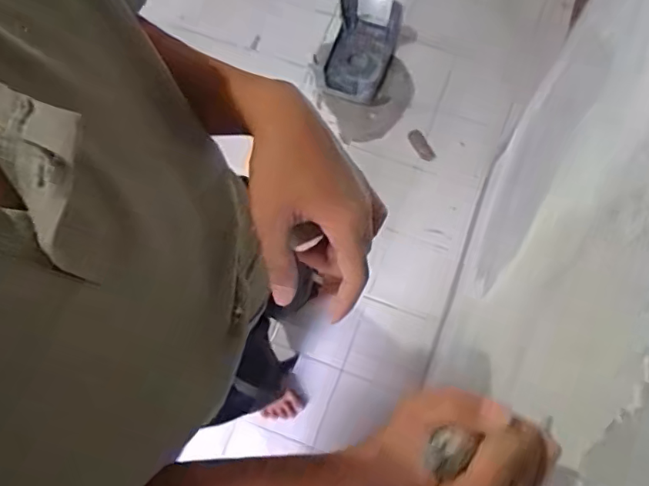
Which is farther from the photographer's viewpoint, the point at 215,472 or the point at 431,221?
the point at 431,221

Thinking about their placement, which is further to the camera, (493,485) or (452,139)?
(452,139)

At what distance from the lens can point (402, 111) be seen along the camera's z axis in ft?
5.44

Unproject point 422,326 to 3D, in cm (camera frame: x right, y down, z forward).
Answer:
(25.9, 22.1, 146.2)

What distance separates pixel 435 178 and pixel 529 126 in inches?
11.21

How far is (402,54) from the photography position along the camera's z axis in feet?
5.65

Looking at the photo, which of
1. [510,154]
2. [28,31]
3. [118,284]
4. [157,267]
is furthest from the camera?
[510,154]

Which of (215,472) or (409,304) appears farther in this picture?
(409,304)

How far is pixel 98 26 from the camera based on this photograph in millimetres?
293

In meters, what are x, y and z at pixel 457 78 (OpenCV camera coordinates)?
(0.392, -0.483, 1.621)

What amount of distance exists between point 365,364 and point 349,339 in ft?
0.26

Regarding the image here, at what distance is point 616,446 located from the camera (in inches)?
12.51

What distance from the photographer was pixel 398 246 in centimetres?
156.0

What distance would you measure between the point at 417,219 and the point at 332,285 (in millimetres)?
322

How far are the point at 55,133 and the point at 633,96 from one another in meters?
1.26

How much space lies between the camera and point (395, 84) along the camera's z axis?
169.9cm

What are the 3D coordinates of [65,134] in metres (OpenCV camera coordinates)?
(-0.101, -0.042, 0.215)

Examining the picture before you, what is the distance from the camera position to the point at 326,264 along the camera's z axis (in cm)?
39.7

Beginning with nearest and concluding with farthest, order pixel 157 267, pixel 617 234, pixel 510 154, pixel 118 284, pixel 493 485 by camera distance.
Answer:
pixel 493 485 < pixel 118 284 < pixel 157 267 < pixel 617 234 < pixel 510 154

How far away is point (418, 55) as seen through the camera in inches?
67.57

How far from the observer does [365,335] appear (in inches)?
58.36

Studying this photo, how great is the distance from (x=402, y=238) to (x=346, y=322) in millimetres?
288

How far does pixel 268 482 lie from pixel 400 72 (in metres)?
1.53
